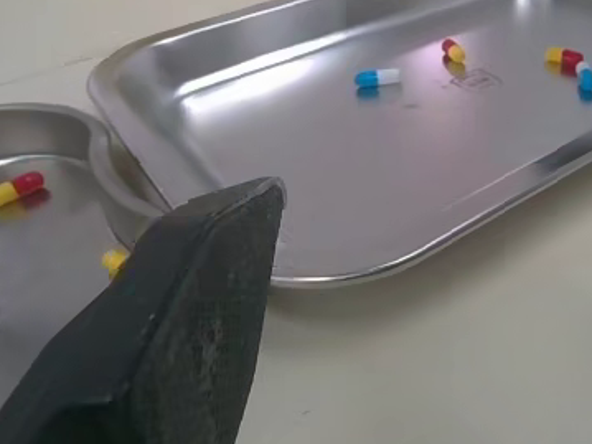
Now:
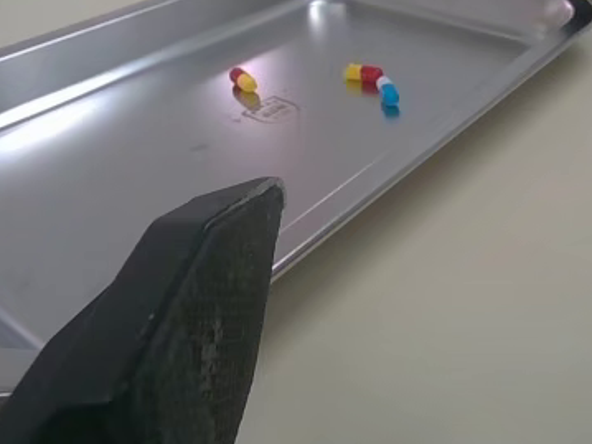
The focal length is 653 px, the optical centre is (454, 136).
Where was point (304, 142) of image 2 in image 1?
[503, 115]
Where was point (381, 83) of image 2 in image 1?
[580, 68]
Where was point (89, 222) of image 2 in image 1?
[319, 158]
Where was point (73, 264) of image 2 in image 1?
[305, 191]
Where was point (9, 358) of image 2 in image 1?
hidden
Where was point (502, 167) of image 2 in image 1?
out of view
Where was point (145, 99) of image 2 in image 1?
[368, 59]
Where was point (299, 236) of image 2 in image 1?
[499, 196]
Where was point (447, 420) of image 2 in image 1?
out of view
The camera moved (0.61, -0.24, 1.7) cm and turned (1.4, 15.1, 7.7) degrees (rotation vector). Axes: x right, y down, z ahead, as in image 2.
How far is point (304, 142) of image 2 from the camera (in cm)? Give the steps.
Match in image 1: (503, 115)
Lens distortion: small
Corrected for the turn = (503, 115) rotated by (-1.4, -15.1, -7.7) degrees = (328, 136)
Disparity in x = 328 - 304 = 24 px
Pixels from centre = 328 - 454 = -126 px
Depth = (focal length * move right - pixels from centre * move ahead) / disparity = (653 * 0.61 - (-126) * 1.7) / 24 = (398.33 - (-214.2)) / 24 = 612.53 / 24 = 25.5 cm
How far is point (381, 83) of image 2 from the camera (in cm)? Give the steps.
Match in image 1: (580, 68)
Lens distortion: small
Corrected for the turn = (580, 68) rotated by (-1.4, -15.1, -7.7) degrees = (398, 80)
Disparity in x = 398 - 381 = 17 px
Pixels from centre = 398 - 454 = -56 px
Depth = (focal length * move right - pixels from centre * move ahead) / disparity = (653 * 0.61 - (-56) * 1.7) / 17 = (398.33 - (-95.2)) / 17 = 493.53 / 17 = 29.0 cm
